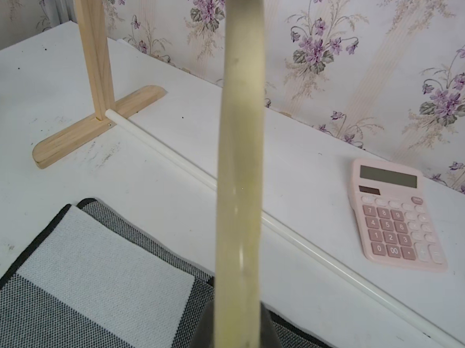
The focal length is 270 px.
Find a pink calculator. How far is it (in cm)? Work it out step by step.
Pixel: (386, 198)
Endpoints: (379, 160), (408, 267)
Apparent size = √((408 - 379)² + (267 - 160)²) = 111 px
True size ≈ 14.9 cm
Distance = focal length × true size / apparent size = 270 × 14.9 / 111 = 36.2 cm
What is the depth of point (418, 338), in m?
0.298
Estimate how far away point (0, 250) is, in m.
0.272
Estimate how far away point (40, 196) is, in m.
0.316
